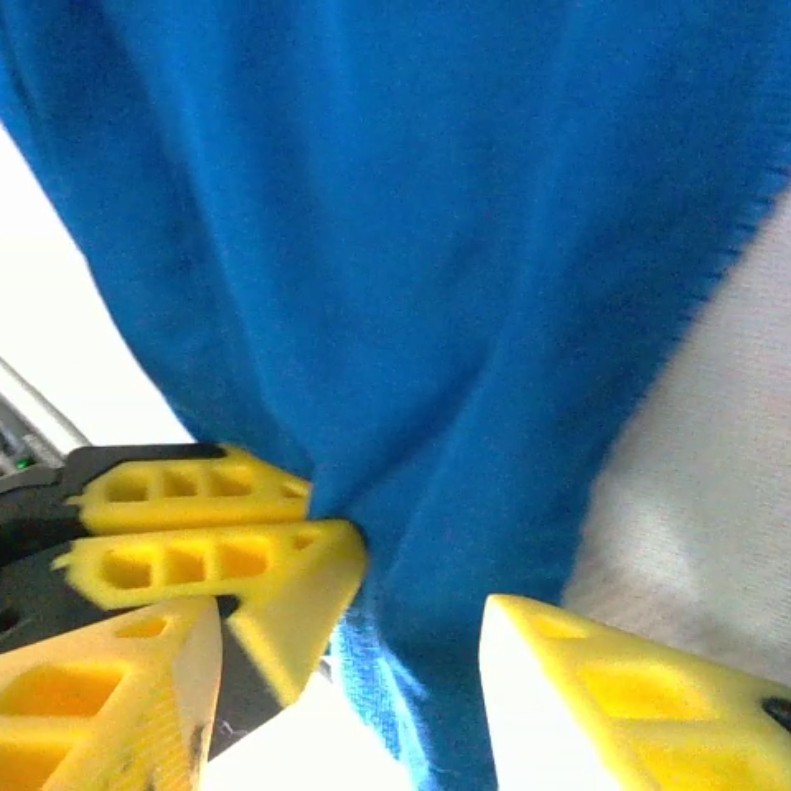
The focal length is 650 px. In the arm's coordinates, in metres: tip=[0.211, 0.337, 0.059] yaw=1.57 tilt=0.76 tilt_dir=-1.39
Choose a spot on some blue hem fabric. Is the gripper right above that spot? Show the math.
Blue hem fabric: at (402, 246)
Going straight down, the gripper lands at: (475, 516)
Error right in the picture ~ -0.023 m
Error up in the picture ~ 0.041 m
Picture right, in the arm's axes = (cos(yaw), sin(yaw)) = (cos(1.57), sin(1.57)) = (0.001, 1.000)
Picture up, in the arm's axes = (-sin(yaw), cos(yaw)) = (-1.000, 0.001)
Move = error right * picture right + error up * picture up = -0.023 * (0.001, 1.000) + 0.041 * (-1.000, 0.001) = (-0.041, -0.023) m
New position = tip + move = (0.211, 0.337) + (-0.041, -0.023) = (0.170, 0.314) m
Distance to move = sqrt((-0.041)**2 + (-0.023)**2) = 0.047 m
Lined up (within 0.02 m)? 0.047 >= 0.02, so no
